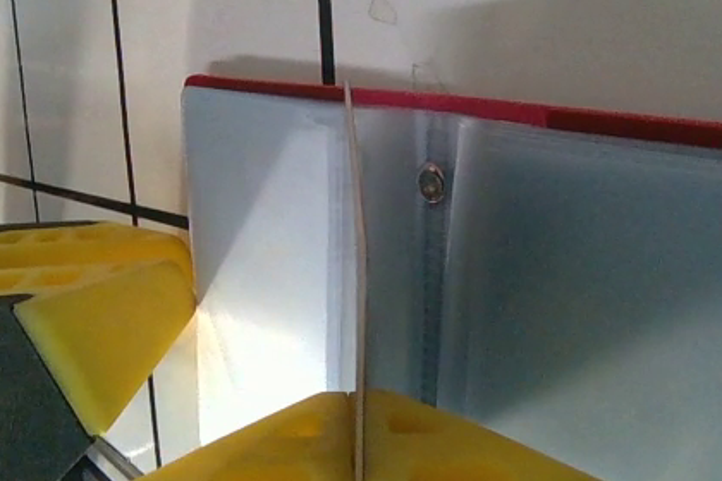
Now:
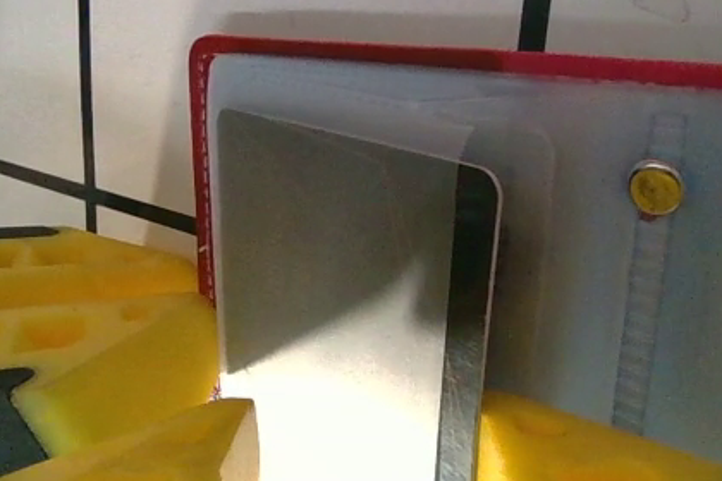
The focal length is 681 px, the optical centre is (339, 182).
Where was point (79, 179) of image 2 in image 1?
[128, 200]
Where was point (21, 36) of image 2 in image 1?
[94, 104]
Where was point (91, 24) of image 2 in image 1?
[126, 88]
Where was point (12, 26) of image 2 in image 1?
[89, 97]
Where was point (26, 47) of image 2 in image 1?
[96, 110]
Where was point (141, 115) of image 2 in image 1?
[153, 147]
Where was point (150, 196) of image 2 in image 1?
[163, 205]
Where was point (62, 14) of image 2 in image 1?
[112, 84]
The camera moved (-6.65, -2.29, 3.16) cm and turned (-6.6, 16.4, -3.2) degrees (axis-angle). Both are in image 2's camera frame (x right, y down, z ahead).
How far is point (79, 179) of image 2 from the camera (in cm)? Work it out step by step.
Match in image 1: (128, 200)
Lens distortion: small
Corrected for the turn = (128, 200) rotated by (6.6, -16.4, 3.2) degrees = (-114, 98)
Shift in x = -114 − 79 = -193 px
Pixels from centre = -114 − 339 = -453 px
Depth = (focal length × move right − pixels from centre × move ahead) ÷ shift = (681 × (-6.65) − (-453) × 3.16) ÷ (-193) = (-4528.65 − (-1431.48)) ÷ (-193) = -3097.17 ÷ (-193) = 16.0 cm
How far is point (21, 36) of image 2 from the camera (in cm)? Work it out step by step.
Match in image 1: (94, 104)
Lens distortion: small
Corrected for the turn = (94, 104) rotated by (6.6, -16.4, 3.2) degrees = (-160, -20)
Shift in x = -160 − 21 = -181 px
Pixels from centre = -160 − 339 = -499 px
Depth = (focal length × move right − pixels from centre × move ahead) ÷ shift = (681 × (-6.65) − (-499) × 3.16) ÷ (-181) = (-4528.65 − (-1576.84)) ÷ (-181) = -2951.81 ÷ (-181) = 16.3 cm
